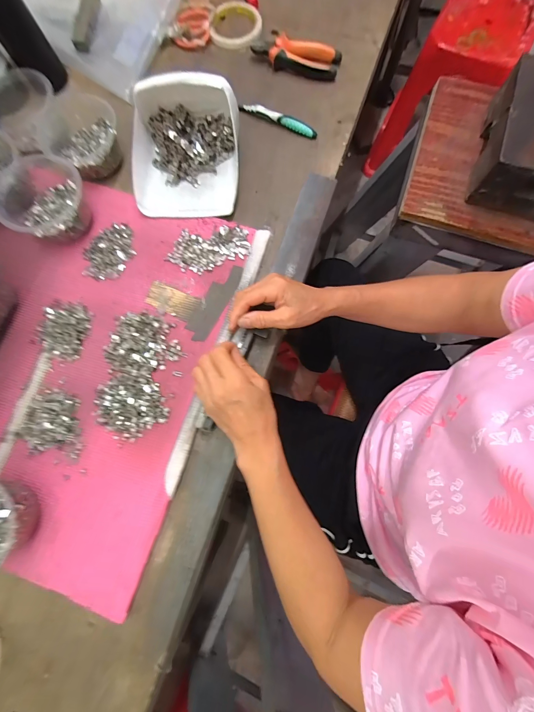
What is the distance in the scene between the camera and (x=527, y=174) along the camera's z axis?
1.344 ft

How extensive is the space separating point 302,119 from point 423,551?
59.9cm

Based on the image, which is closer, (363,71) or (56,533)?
(56,533)

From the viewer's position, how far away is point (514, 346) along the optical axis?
27.0cm

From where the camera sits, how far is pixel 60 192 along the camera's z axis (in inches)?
16.85

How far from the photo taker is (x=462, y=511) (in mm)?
226

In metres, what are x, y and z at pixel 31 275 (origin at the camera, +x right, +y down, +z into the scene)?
(-0.353, -0.120, 0.437)

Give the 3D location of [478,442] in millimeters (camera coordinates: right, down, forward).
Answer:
(168, 69, 232)

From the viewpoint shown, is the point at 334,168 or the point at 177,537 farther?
the point at 334,168

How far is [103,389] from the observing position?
38.3 cm

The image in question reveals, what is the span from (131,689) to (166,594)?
9.9 cm

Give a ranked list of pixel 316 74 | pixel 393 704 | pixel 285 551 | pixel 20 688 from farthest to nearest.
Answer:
pixel 316 74 → pixel 20 688 → pixel 285 551 → pixel 393 704

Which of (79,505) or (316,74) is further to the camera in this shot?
(316,74)

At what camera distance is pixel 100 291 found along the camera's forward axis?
419mm

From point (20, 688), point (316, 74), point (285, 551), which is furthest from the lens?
point (316, 74)

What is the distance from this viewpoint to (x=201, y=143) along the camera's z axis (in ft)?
1.46

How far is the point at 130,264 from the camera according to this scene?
42.4cm

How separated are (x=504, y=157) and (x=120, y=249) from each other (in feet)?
1.83

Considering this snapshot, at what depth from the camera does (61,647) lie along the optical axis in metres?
0.34

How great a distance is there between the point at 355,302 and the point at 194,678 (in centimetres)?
95.0

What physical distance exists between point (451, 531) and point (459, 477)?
45 millimetres

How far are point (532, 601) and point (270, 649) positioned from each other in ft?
1.57

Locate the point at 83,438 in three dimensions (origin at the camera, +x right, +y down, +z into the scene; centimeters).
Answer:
(-23.7, 10.6, 37.6)
